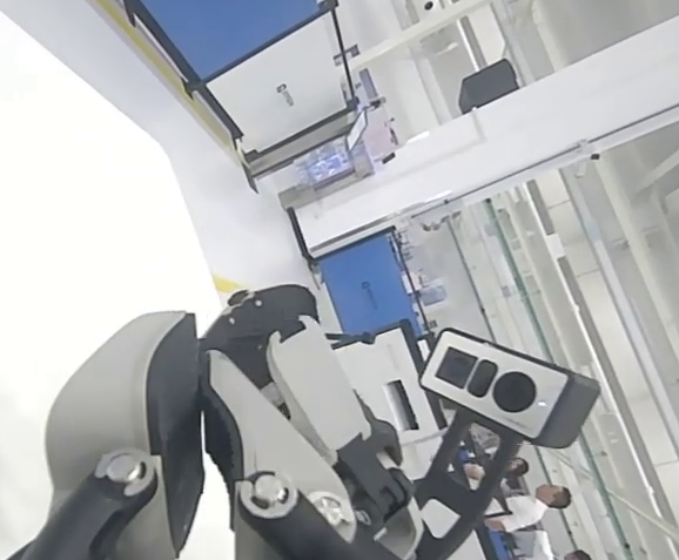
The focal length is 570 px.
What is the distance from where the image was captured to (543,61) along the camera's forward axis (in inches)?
176.01

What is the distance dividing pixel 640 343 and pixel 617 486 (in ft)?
4.027

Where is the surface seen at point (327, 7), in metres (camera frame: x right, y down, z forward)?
(-0.076, -1.346, 2.947)

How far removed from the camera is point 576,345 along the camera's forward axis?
4.935 meters

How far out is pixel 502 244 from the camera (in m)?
4.902

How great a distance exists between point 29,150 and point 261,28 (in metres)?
2.707

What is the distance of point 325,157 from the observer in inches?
152.08

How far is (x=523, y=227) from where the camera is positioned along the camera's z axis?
489.7 centimetres

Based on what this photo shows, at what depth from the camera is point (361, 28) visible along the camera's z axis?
431.8 cm

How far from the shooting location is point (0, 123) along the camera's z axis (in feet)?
1.213

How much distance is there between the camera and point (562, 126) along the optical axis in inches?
116.96

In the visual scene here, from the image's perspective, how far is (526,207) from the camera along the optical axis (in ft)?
16.017

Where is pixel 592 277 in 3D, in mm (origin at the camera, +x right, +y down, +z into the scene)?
(1851, 4, 4809)

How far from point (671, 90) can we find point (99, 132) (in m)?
2.802

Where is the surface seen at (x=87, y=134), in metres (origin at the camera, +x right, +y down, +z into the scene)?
(-0.241, -0.146, 0.511)

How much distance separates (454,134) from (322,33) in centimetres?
86.5
